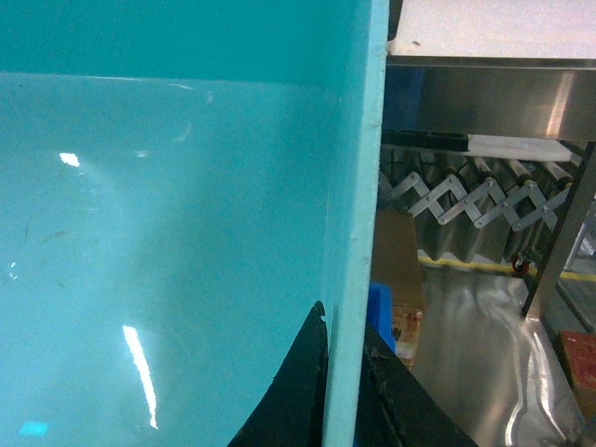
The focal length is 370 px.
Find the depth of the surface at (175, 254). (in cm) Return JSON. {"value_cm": 16.4}
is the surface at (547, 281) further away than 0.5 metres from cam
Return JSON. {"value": true}
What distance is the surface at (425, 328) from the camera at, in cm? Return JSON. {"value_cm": 106.1}
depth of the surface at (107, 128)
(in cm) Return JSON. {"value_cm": 17.5}
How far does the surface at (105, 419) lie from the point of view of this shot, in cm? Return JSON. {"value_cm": 15.0}
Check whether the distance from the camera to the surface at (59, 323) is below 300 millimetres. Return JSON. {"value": true}
